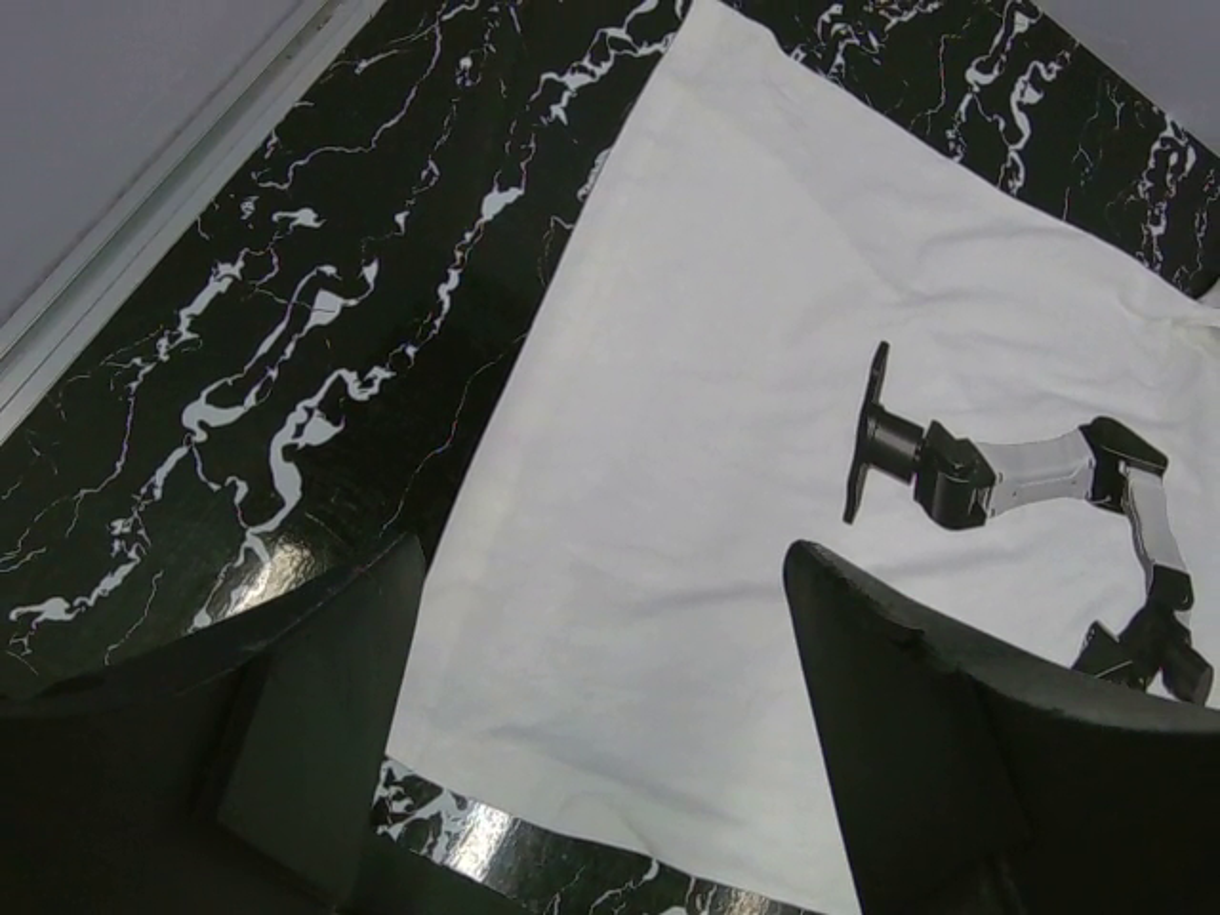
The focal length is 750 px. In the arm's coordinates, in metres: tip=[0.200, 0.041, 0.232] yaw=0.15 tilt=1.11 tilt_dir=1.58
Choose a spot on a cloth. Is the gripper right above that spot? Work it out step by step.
Cloth: at (603, 685)
Where the gripper would land: (474, 599)
Gap right in the picture: about 0.067 m
Gap up in the picture: about -0.040 m
Picture right, in the arm's axes = (cos(yaw), sin(yaw)) = (cos(0.15), sin(0.15)) = (0.989, 0.149)
Picture up, in the arm's axes = (-sin(yaw), cos(yaw)) = (-0.149, 0.989)
Move = gap right * picture right + gap up * picture up = 0.067 * (0.989, 0.149) + (-0.040) * (-0.149, 0.989) = (0.072, -0.030) m
Target = tip + move = (0.200, 0.041) + (0.072, -0.030) = (0.272, 0.011) m
Distance to move = sqrt(0.072^2 + (-0.030)^2) = 0.078 m
Lined up (within 0.02 m)? 0.078 >= 0.02, so no
